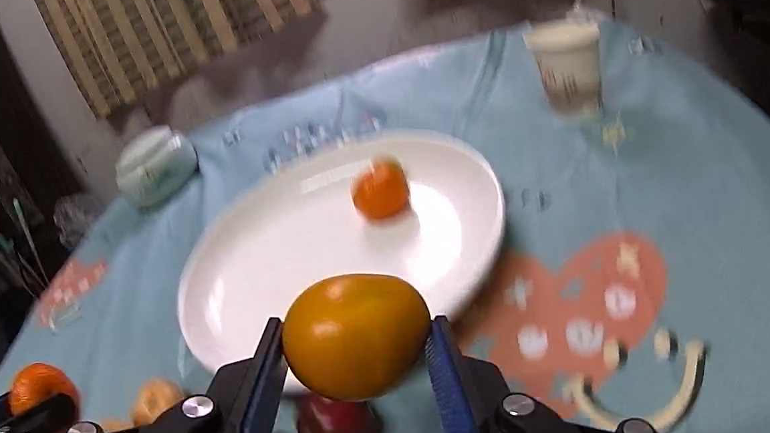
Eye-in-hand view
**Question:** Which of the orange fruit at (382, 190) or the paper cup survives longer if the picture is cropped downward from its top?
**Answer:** the orange fruit

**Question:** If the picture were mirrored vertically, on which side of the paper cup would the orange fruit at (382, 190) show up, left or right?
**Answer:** left

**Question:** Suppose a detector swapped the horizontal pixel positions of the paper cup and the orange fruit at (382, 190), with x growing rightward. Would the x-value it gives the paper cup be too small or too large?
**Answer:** too small

